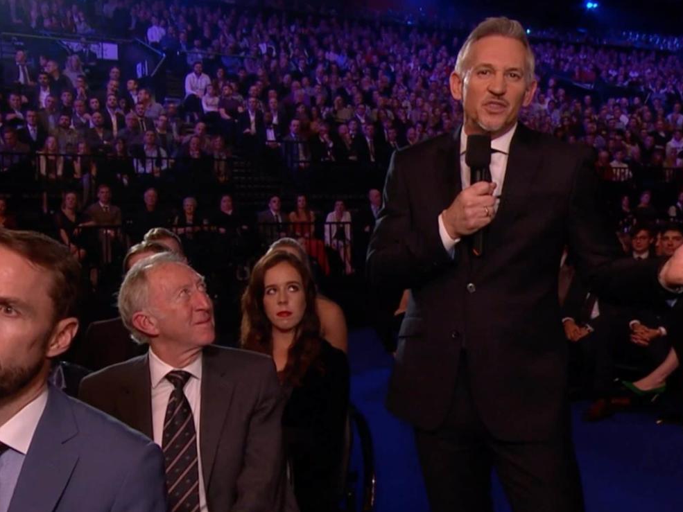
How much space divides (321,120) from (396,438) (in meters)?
7.92

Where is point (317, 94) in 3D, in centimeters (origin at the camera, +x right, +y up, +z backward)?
(-37, 257, -1296)

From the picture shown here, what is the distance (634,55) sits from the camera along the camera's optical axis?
69.3ft

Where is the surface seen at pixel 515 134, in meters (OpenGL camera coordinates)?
(0.37, 0.26, -1.74)

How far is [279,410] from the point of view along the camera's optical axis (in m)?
2.24

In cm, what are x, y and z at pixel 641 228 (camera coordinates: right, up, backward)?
(243, 22, -655)

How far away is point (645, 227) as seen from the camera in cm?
655

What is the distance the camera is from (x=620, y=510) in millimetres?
3658

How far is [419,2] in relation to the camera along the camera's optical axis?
2146 centimetres

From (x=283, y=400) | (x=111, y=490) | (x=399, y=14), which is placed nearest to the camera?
(x=111, y=490)

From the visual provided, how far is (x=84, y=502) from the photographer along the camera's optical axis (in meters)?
1.27

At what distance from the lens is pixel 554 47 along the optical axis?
1973 cm

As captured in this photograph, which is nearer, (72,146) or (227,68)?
(72,146)

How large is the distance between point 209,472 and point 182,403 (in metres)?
0.19

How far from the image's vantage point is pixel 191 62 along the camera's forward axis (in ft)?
42.2

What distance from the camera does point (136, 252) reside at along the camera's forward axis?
3492 mm

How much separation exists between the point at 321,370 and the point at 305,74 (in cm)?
1157

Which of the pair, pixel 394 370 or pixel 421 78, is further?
pixel 421 78

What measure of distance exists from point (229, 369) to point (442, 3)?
2110 cm

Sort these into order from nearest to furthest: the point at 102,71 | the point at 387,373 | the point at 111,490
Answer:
1. the point at 111,490
2. the point at 387,373
3. the point at 102,71

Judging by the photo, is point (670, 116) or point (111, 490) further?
point (670, 116)

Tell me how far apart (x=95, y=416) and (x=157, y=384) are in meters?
0.85

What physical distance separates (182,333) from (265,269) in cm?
102
